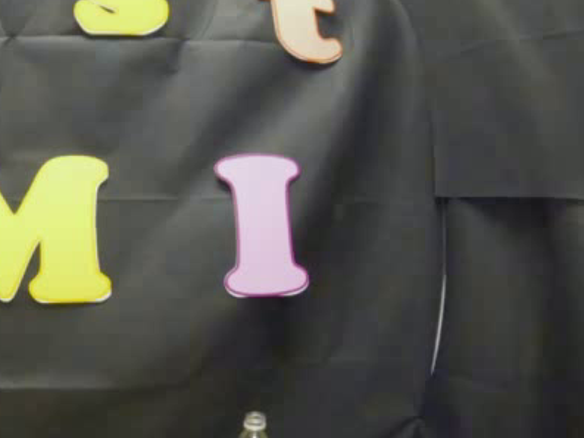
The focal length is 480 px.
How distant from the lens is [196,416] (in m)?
0.845

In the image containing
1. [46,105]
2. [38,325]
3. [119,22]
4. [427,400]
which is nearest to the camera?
[38,325]

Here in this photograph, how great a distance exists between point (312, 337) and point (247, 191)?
363 mm

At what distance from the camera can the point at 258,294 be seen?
36.79 inches

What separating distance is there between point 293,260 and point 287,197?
0.483ft

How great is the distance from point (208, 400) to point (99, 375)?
22.7 cm

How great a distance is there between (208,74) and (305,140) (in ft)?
0.856

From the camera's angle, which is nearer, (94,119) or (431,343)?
(94,119)

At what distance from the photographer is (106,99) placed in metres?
0.897

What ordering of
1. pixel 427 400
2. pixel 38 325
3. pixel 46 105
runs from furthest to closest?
pixel 427 400 → pixel 46 105 → pixel 38 325

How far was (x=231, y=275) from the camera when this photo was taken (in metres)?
0.916

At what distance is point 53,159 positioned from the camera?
32.53 inches

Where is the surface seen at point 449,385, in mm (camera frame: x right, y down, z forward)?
(395, 392, 1004)

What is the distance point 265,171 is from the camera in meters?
0.988

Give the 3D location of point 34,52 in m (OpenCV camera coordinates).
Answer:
(-0.481, -0.426, 0.838)

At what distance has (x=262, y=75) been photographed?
1.051 m

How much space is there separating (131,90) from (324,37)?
0.538 meters

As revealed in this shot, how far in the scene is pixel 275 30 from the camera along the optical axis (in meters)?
1.101

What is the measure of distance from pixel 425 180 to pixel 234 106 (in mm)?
496

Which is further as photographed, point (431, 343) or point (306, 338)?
point (431, 343)

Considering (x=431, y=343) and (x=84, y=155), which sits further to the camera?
(x=431, y=343)

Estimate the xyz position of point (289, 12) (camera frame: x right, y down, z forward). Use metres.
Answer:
(0.051, -0.604, 1.134)

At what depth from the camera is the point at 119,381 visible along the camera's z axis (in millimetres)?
786
